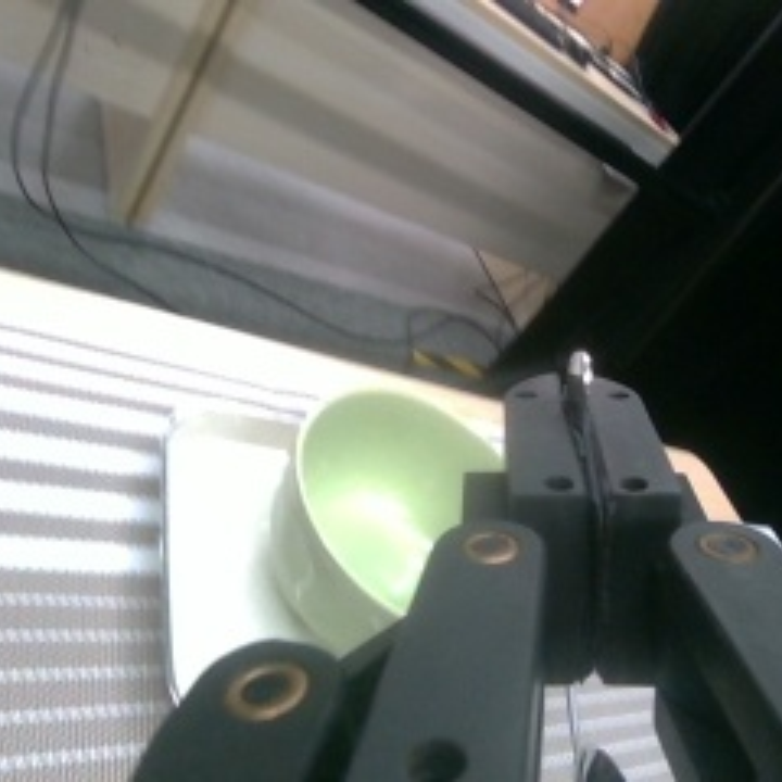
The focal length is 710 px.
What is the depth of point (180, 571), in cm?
26.9
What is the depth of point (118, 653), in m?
0.237
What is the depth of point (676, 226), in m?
1.419
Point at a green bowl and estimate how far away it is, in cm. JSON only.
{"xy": [386, 461], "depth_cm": 32.7}
